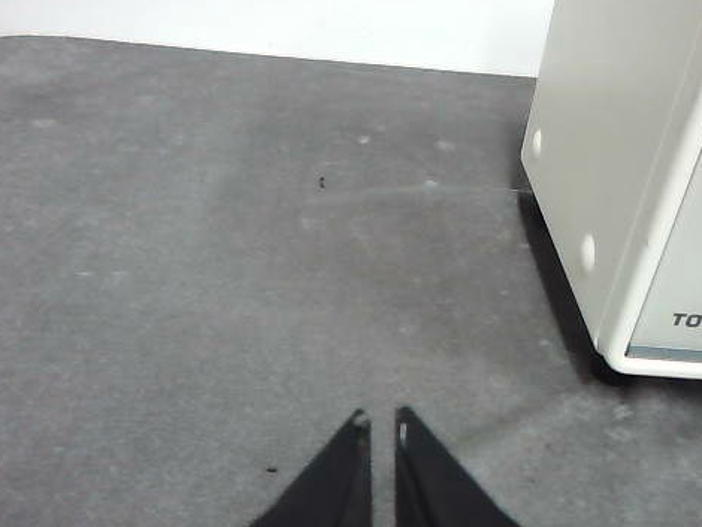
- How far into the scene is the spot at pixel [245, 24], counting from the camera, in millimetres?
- 676 mm
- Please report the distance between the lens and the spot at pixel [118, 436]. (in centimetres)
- 27.0 cm
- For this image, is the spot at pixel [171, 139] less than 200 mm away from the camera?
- no
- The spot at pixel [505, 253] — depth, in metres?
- 0.401 m
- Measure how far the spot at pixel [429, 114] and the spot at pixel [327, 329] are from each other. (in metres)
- 0.312 m
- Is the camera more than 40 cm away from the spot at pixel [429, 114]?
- yes
